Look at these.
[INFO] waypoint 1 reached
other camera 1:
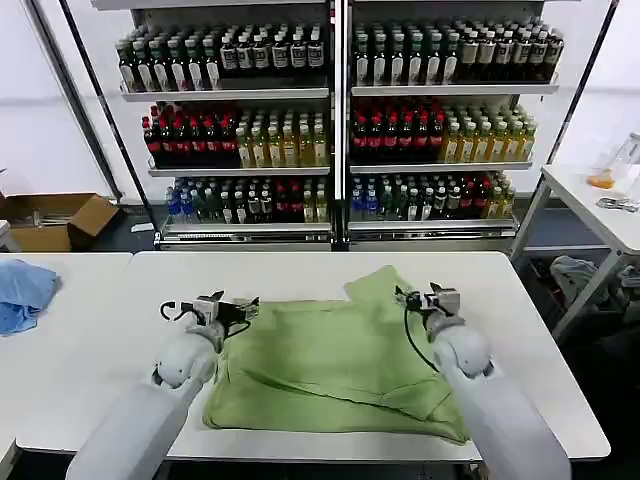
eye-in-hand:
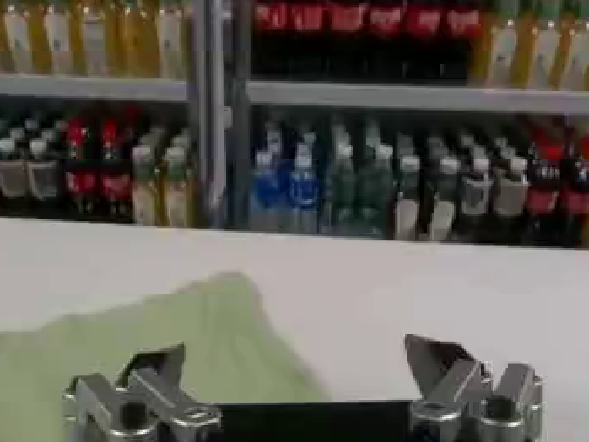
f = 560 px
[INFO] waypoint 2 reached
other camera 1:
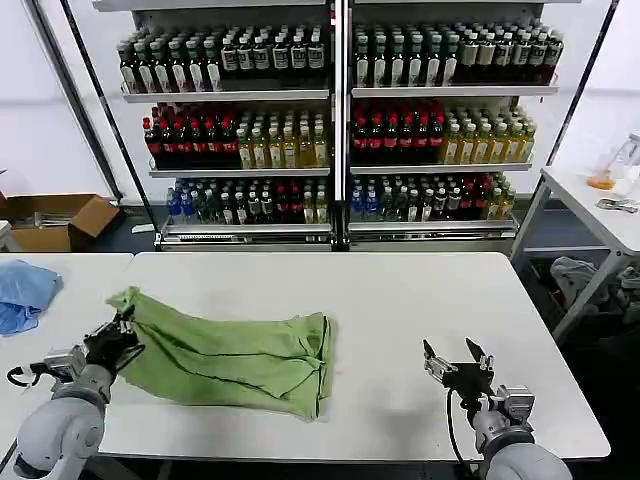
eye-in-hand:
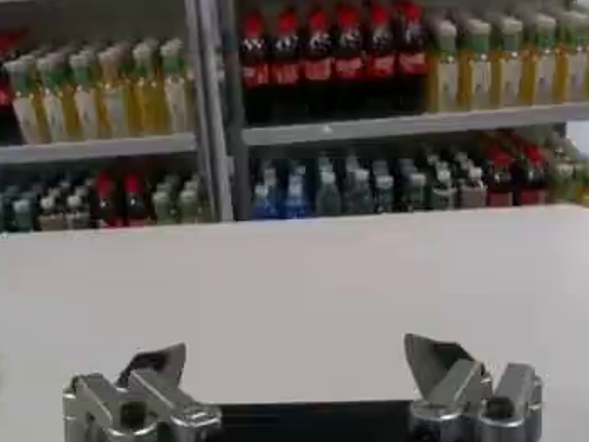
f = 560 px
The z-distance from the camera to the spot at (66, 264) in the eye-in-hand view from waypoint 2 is 56 centimetres.
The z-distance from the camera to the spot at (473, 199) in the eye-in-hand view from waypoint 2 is 135 centimetres.
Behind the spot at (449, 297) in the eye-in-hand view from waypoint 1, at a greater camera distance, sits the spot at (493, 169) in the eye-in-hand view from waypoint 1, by 80 centimetres.
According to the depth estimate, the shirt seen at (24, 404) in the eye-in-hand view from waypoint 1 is 26 centimetres from the camera.
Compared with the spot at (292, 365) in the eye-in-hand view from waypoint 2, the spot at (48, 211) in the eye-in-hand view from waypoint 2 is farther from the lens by 99 centimetres.
